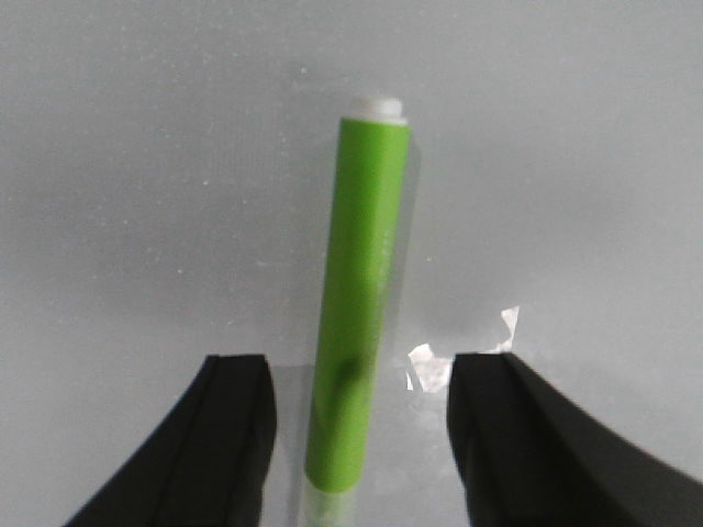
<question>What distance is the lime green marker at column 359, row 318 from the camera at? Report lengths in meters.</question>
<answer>It's about 0.121 m away.</answer>
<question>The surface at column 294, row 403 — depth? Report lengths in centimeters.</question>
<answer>Its depth is about 14.8 cm.</answer>
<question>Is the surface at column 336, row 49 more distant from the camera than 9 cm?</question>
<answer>Yes.</answer>
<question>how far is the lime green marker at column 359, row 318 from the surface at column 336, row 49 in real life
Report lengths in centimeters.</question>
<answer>Around 6.3 cm.</answer>
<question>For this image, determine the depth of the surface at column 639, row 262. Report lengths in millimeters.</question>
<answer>The depth is 135 mm.</answer>
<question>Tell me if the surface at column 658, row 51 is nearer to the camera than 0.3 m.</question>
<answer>Yes.</answer>
